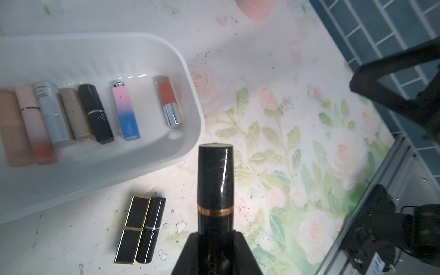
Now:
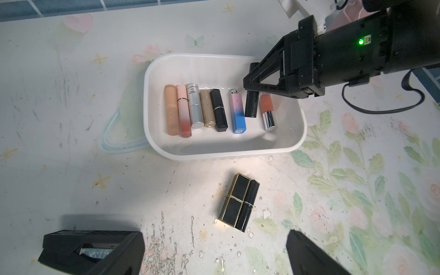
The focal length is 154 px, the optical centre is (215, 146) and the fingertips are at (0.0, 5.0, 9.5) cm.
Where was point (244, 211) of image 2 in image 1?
[145, 240]
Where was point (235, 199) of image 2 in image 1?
[131, 229]
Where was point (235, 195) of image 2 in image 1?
[130, 225]
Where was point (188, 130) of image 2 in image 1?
[49, 154]
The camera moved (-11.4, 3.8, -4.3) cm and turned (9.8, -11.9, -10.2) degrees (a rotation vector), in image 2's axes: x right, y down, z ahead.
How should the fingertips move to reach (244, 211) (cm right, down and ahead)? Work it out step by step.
In image 1: (145, 240)
Lens distortion: small
Corrected for the turn = (145, 240) rotated by (-9.8, 11.9, 10.2) degrees = (157, 258)
Parallax in x = 157 - 244 = -87 px
Pixels from centre = 157 - 215 = -58 px
Depth = (focal length * move right - pixels from centre * move ahead) / parallax = (154 * (-11.4) - (-58) * (-4.3)) / (-87) = (-1755.6 - 249.4) / (-87) = -2005 / (-87) = 23.0 cm
Right of the camera: about 4.4 cm
Down from the camera: about 9.1 cm
From the fingertips = (right, down, depth) - fingertips = (4.4, 9.1, 23.0) - (0.0, 5.0, 9.5) = (4.4, 4.1, 13.5) cm
Between the fingers? no
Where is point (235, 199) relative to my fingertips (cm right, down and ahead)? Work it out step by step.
In image 1: (131, 229)
Lens distortion: small
Corrected for the turn = (131, 229) rotated by (-9.8, 11.9, 10.2) degrees = (147, 242)
Parallax in x = 147 - 235 = -88 px
Pixels from centre = 147 - 215 = -68 px
Depth = (focal length * move right - pixels from centre * move ahead) / parallax = (154 * (-11.4) - (-68) * (-4.3)) / (-88) = (-1755.6 - 292.4) / (-88) = -2048 / (-88) = 23.3 cm
Right of the camera: about 3.0 cm
Down from the camera: about 7.3 cm
From the fingertips = (right, down, depth) - fingertips = (3.0, 7.3, 23.3) - (0.0, 5.0, 9.5) = (3.0, 2.3, 13.8) cm
Between the fingers? no
